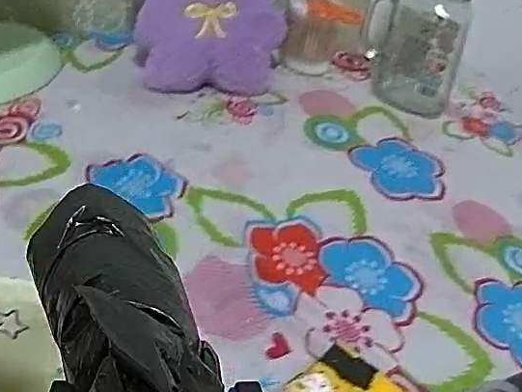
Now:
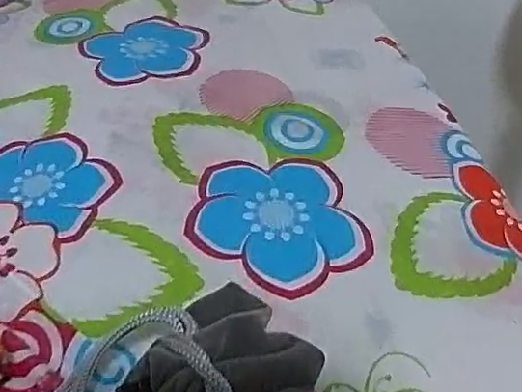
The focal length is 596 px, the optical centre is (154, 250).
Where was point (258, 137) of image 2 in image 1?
[498, 261]
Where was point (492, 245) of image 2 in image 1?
out of view
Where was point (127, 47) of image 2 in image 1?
[387, 164]
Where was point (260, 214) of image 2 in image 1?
[513, 320]
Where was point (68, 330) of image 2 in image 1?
[423, 390]
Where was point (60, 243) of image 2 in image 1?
[398, 326]
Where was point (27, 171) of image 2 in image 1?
[354, 264]
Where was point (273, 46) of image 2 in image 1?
[488, 183]
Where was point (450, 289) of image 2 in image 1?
out of view
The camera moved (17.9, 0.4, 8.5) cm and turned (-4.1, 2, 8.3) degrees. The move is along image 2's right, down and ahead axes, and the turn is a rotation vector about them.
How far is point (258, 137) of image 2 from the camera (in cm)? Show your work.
Match in image 1: (498, 261)
Lens distortion: too large to triangulate
Depth by eye ≈ 30.0 cm
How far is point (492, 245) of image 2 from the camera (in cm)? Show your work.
Match in image 1: out of view, so can't triangulate
Depth by eye ≈ 24.1 cm
